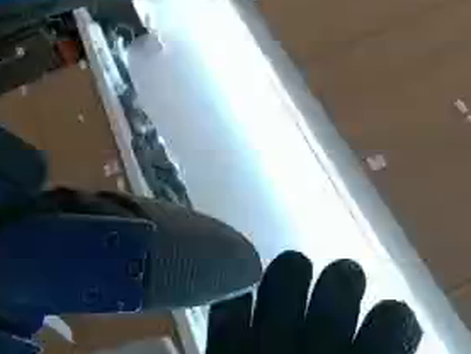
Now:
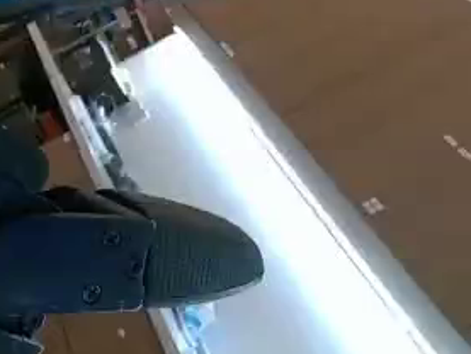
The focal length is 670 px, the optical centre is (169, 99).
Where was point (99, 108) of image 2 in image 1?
[117, 38]
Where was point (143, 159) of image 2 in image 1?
[158, 95]
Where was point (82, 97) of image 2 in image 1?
[101, 25]
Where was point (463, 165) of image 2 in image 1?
[469, 134]
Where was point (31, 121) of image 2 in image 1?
[49, 45]
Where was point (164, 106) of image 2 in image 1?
[183, 48]
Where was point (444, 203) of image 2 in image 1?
[446, 167]
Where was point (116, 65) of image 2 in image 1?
out of view
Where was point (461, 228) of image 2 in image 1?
[459, 193]
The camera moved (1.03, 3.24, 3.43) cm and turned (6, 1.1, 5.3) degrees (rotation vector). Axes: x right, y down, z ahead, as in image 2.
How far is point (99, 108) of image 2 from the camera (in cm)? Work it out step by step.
In image 1: (117, 38)
Lens distortion: small
With the camera's turn undone = (117, 38) rotated by (-6, -1.1, -5.3) degrees = (102, 114)
Parallax in y = 114 − 108 = 6 px, too small to triangulate
Depth by eye ≈ 341.3 cm
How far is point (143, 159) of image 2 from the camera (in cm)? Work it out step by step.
In image 1: (158, 95)
Lens distortion: small
With the camera's turn undone = (158, 95) rotated by (-6, -1.1, -5.3) degrees = (148, 167)
Parallax in y = 167 − 159 = 8 px, too small to triangulate
Depth by eye ≈ 308.8 cm
